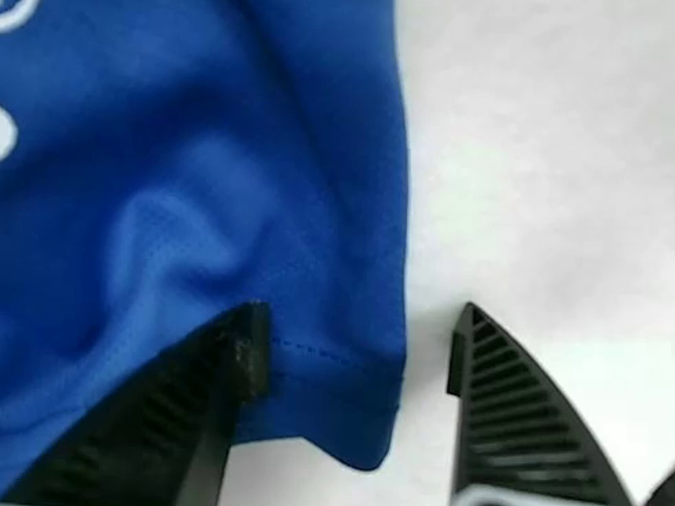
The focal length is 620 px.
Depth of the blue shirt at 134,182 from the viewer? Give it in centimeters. Looks like 11 cm.
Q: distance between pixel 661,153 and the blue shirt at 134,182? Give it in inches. Approximately 4 in.
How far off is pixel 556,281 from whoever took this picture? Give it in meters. I'd say 0.12 m.
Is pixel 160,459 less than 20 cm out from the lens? Yes.
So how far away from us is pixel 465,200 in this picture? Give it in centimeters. 11 cm or so.
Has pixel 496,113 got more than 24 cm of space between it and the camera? No.
